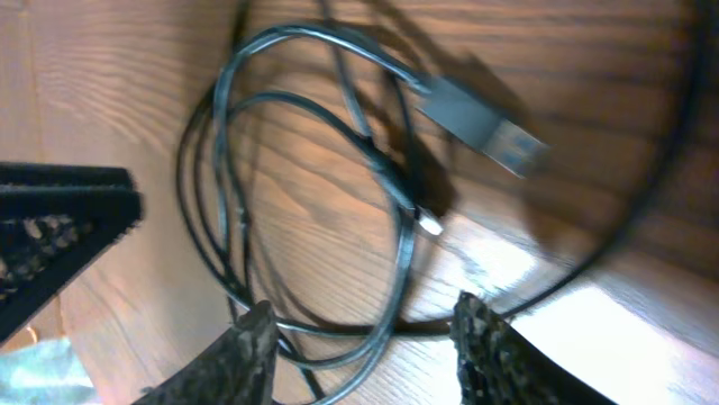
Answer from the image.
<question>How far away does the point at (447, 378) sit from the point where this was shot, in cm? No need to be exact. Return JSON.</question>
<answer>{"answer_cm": 14}</answer>
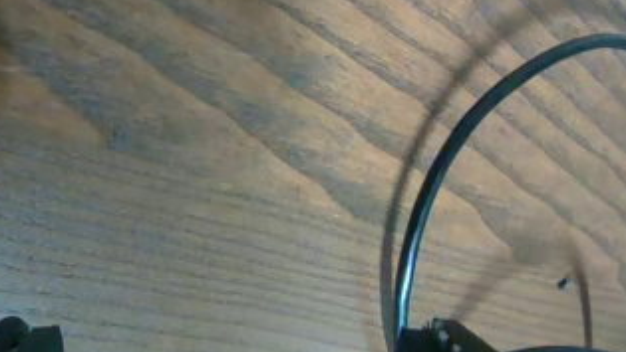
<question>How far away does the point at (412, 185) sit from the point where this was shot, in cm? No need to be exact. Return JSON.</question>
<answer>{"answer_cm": 20}</answer>
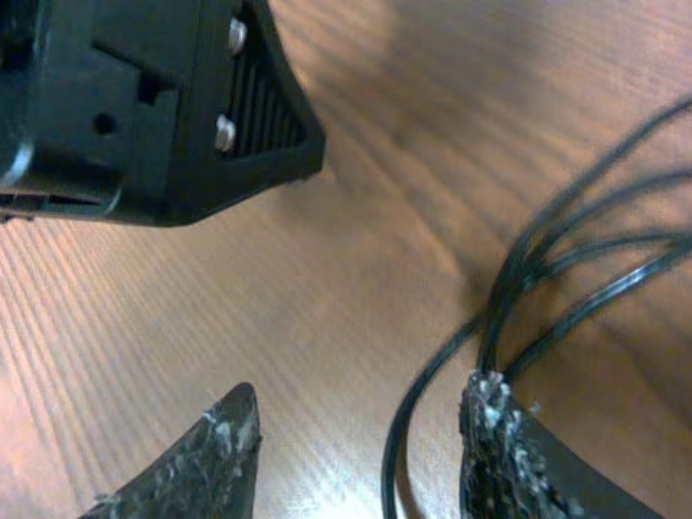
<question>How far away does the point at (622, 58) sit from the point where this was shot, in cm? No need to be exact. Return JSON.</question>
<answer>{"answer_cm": 18}</answer>
